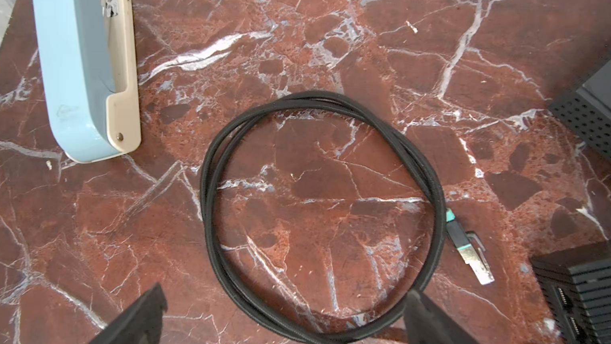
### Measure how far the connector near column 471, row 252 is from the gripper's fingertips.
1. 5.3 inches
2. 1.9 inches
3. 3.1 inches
1

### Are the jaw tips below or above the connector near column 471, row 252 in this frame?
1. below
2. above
1

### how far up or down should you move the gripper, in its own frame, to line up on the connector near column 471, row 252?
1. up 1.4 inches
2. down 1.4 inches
2

